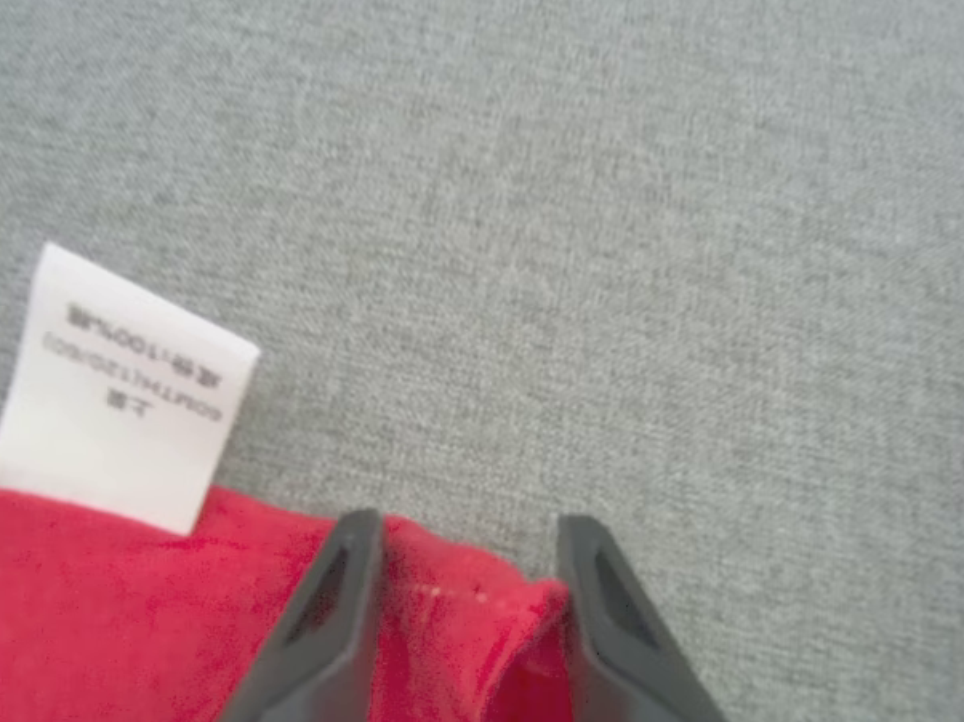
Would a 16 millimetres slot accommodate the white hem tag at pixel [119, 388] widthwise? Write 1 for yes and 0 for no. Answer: 0
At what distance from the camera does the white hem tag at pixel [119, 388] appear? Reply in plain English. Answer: The z-distance from the camera to the white hem tag at pixel [119, 388] is 94 millimetres.
